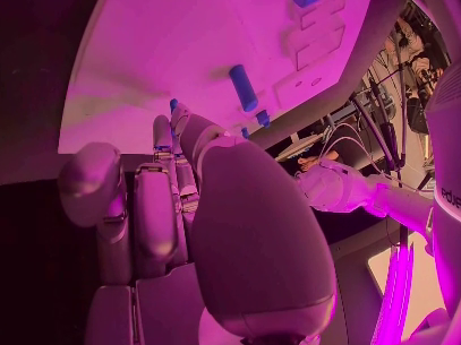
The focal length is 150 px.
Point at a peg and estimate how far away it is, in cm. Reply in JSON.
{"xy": [245, 86], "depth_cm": 13.7}
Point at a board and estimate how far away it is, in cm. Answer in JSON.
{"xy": [173, 49], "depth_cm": 11.0}
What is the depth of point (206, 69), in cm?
14.6
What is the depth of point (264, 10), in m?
0.100
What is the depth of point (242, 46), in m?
0.133
